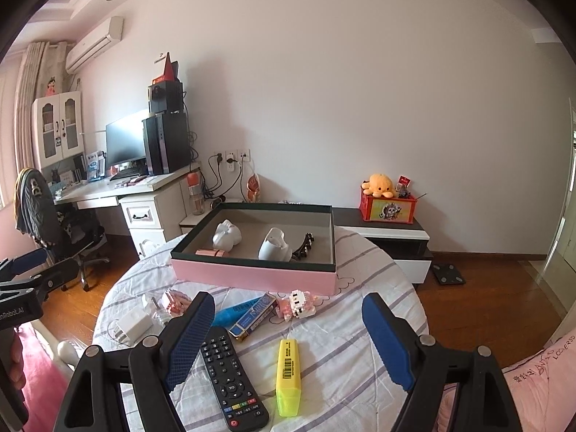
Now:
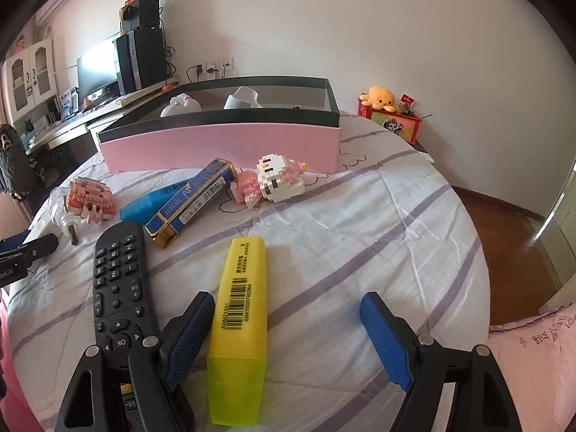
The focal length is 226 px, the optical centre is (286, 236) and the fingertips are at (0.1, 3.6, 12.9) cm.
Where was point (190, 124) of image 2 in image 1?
[242, 265]
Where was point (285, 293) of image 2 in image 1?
[307, 363]
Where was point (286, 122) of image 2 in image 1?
[304, 270]
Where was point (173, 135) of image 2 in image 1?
[230, 269]
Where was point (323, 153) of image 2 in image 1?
[327, 286]
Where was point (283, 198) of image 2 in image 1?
[304, 316]
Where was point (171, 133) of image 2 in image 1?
[228, 267]
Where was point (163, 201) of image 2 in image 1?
[237, 316]
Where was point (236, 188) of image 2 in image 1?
[279, 311]
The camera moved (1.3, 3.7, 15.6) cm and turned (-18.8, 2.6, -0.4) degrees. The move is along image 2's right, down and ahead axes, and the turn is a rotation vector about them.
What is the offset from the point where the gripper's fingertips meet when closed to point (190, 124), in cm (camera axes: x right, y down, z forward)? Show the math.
Same point in image 1: (242, 265)
Lens distortion: too large to triangulate
Estimated depth: about 17.8 cm
Right of the camera: about -9.0 cm
Down from the camera: about -10.5 cm
From the fingertips = (right, down, depth) - fingertips = (-9.0, -10.5, 17.8) - (0.1, 3.6, 12.9) = (-9.1, -14.1, 4.9) cm
Would the fingertips close on that exact spot? no
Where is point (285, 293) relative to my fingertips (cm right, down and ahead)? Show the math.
Same point in image 1: (307, 363)
Lens distortion: too large to triangulate
Estimated depth: about 11.8 cm
Right of the camera = (x - centre x) * depth / focal length = (285 - 286) * 11.8 / 226 = -0.1 cm
Down from the camera = (y - centre y) * depth / focal length = (293 - 236) * 11.8 / 226 = 3.0 cm
From the fingertips = (right, down, depth) - fingertips = (-0.1, 3.0, 11.8) - (0.1, 3.6, 12.9) = (-0.2, -0.6, -1.1) cm
Would the fingertips close on that exact spot? yes
